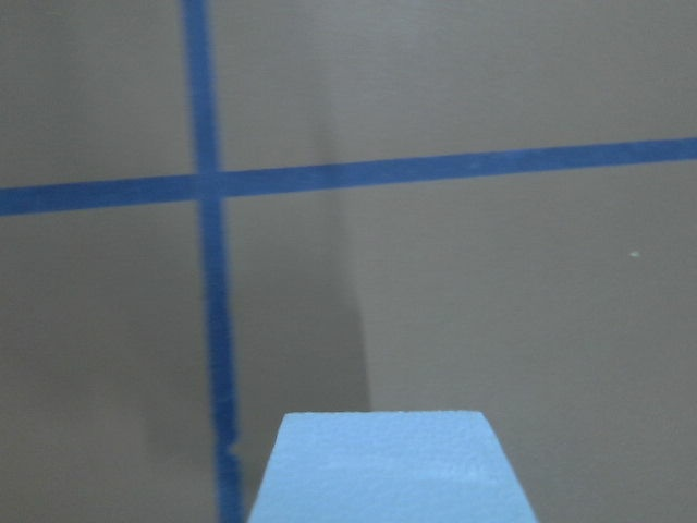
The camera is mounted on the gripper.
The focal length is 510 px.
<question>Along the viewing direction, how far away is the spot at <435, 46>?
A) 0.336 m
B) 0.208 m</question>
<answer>B</answer>
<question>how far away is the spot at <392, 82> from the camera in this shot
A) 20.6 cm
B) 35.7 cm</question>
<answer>A</answer>
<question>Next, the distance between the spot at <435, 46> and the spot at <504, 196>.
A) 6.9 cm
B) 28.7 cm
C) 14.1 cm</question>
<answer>A</answer>
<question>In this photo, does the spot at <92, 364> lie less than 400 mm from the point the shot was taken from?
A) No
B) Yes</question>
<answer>B</answer>
